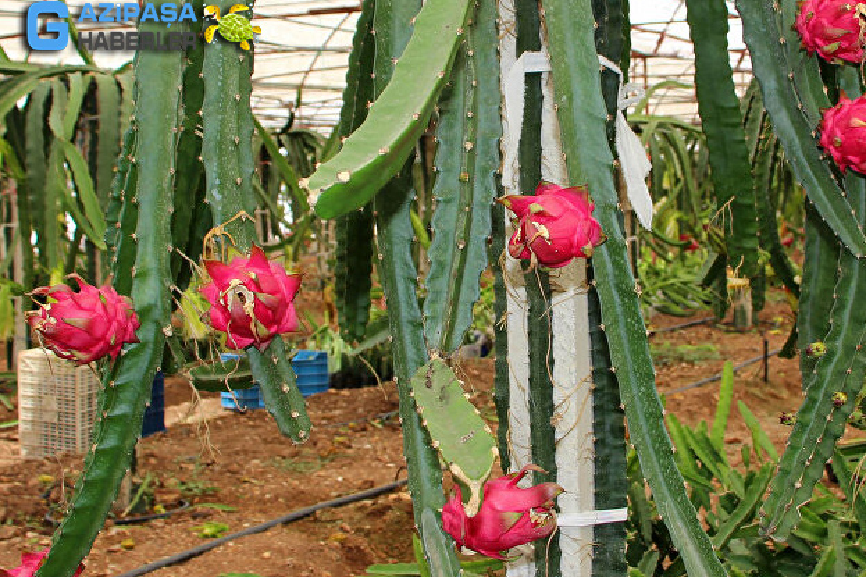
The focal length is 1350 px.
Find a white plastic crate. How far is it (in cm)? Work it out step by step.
Position in the image: (54, 405)
Edge pixels: (50, 352), (57, 453)
Size in the image = sqrt((57 - 50)**2 + (453 - 352)**2) = 101 px
True size ~ 29.0 cm
Depth = focal length * true size / size in the image = 1350 * 29.0 / 101 = 387.6 cm
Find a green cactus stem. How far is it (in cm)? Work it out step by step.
Position in the image: (838, 348)
Edge pixels: (784, 535), (855, 81)
Size in the image = sqrt((855 - 784)**2 + (535 - 81)**2) = 460 px
True size ~ 57.6 cm
Depth = focal length * true size / size in the image = 1350 * 57.6 / 460 = 169.0 cm
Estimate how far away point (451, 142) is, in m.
1.53
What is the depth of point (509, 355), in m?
1.70
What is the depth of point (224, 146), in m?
1.56
